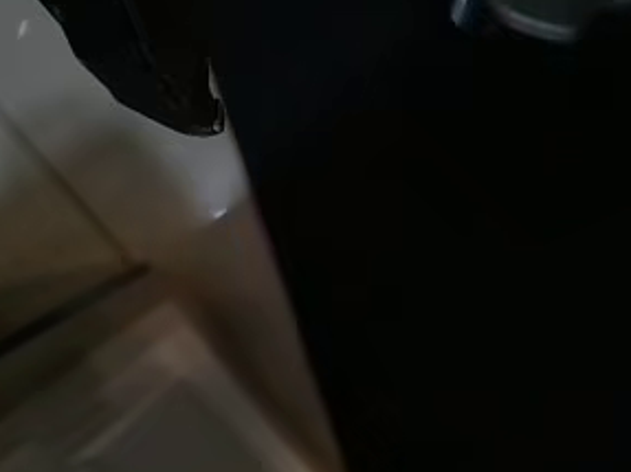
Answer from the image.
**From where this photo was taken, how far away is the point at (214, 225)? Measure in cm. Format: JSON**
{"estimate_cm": 68.5}

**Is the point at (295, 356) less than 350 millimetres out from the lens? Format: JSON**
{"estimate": false}

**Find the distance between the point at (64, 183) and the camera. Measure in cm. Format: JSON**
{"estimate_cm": 70.1}

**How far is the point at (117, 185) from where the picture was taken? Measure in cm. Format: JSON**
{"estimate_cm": 69.3}

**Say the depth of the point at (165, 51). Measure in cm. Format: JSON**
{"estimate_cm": 8.9}

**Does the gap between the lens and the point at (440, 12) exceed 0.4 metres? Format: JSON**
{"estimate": true}

